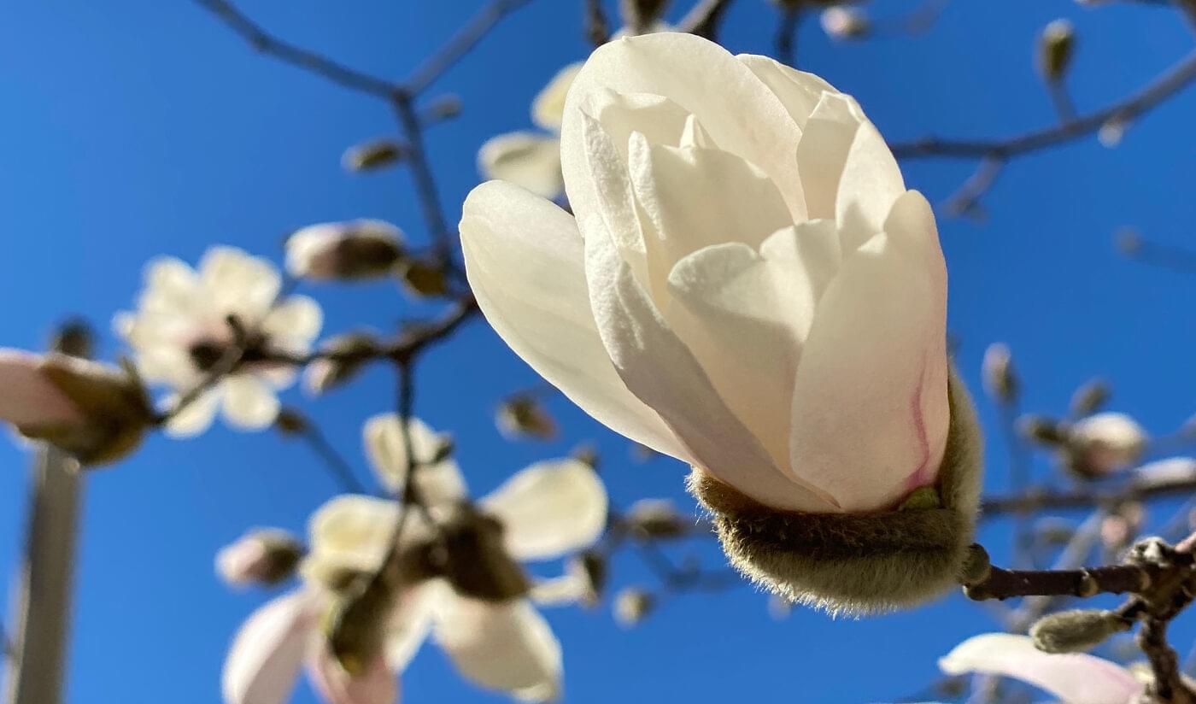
The unopened bud at x=344, y=250 — how wide is it in reality in inches? Answer in a sentence.
The estimated width of the unopened bud at x=344, y=250 is 0.6in.

Distance of the fuzzy brown bud casing at x=858, y=539 from the lens in inches? Answer in a sentence.
In camera coordinates, the fuzzy brown bud casing at x=858, y=539 has a depth of 4.4in.

Is it the unopened bud at x=344, y=250 or the white petal at x=679, y=384 that's closer to the camera? Answer in a sentence.
Measured from the camera, the closer of the unopened bud at x=344, y=250 and the white petal at x=679, y=384 is the white petal.

Give the true size of the unopened bud at x=344, y=250 along its longest axis. I need it in inches. Answer in a sentence.
From one end to the other, the unopened bud at x=344, y=250 is roughly 1.2in.

